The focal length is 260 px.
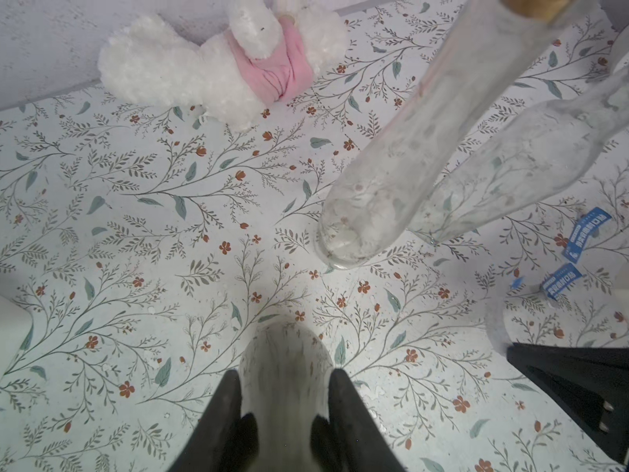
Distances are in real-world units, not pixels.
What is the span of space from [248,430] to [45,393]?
414mm

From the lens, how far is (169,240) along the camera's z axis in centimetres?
35.5

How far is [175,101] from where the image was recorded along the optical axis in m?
0.318

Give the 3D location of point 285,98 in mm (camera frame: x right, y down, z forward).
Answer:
(-41, -175, 355)

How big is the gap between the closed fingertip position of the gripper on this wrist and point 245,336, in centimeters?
26.3

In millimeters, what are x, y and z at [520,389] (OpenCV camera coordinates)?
(243, 172, 343)

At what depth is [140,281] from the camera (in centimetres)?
34.0

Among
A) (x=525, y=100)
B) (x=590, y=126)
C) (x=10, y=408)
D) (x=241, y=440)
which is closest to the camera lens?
(x=241, y=440)

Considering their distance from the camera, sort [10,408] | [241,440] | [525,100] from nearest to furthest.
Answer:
1. [241,440]
2. [10,408]
3. [525,100]

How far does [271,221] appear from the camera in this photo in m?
0.370

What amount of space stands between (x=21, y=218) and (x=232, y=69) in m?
0.373

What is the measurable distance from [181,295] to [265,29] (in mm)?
315

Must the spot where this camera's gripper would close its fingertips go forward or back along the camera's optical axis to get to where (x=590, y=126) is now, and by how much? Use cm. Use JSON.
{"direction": "forward", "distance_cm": 8.6}

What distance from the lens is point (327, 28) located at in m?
0.333

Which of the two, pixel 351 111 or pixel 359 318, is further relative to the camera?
pixel 351 111

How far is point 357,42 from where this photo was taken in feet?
1.474

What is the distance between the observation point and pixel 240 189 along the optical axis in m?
0.378

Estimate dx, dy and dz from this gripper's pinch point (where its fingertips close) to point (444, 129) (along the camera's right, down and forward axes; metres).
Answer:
(0.064, -0.092, 0.022)

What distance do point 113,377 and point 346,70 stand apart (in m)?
0.535

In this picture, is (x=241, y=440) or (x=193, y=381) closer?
(x=241, y=440)

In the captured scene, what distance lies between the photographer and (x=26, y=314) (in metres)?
0.315

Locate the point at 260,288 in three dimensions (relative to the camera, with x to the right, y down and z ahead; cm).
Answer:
(-7.4, 6.6, 34.9)

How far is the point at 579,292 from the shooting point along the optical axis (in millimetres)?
374

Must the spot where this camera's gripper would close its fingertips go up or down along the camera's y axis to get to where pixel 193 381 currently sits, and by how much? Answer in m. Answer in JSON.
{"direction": "down", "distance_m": 0.121}

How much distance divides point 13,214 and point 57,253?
0.323 ft

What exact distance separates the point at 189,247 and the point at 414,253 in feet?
1.017

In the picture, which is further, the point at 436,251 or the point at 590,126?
the point at 436,251
